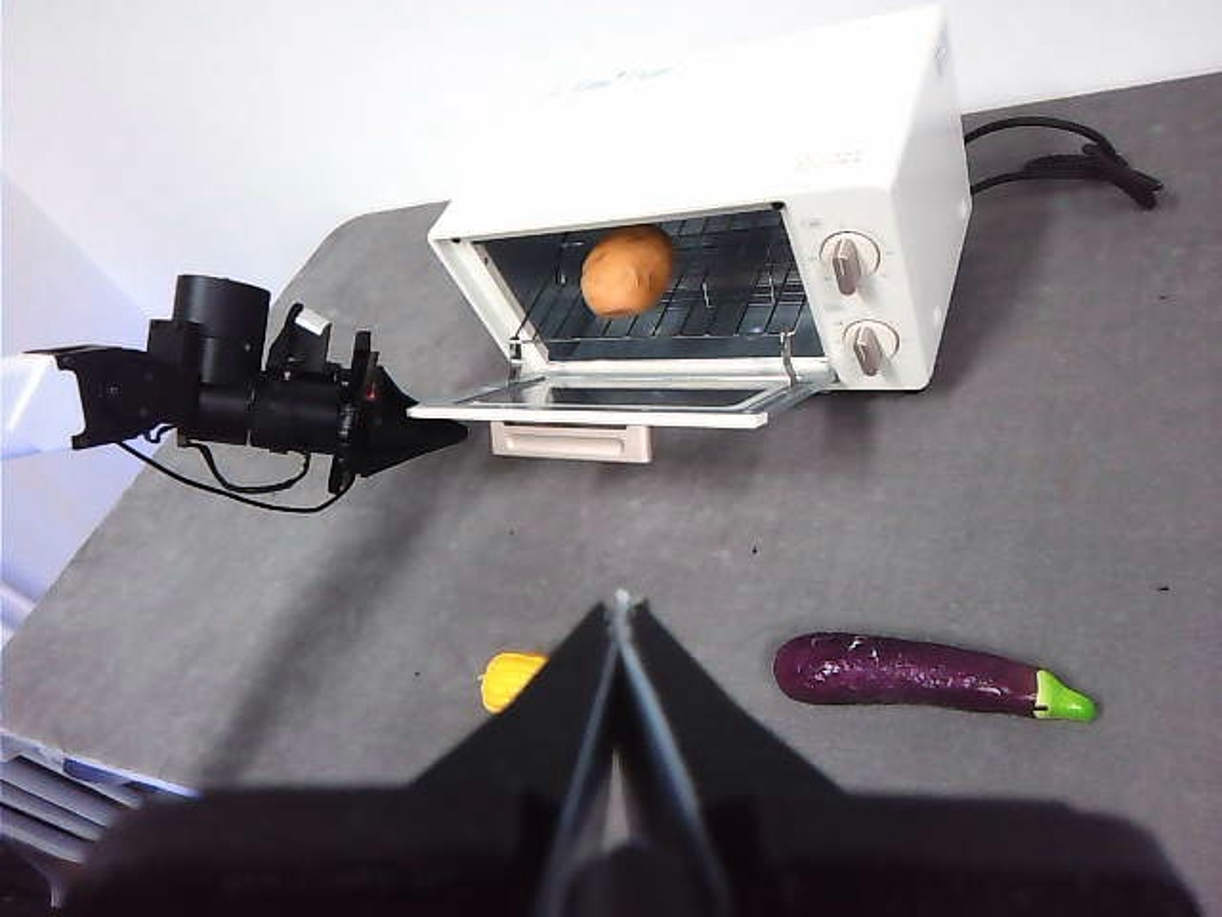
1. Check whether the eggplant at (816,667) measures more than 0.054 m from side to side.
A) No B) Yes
A) No
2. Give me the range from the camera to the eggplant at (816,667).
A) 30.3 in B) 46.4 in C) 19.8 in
C) 19.8 in
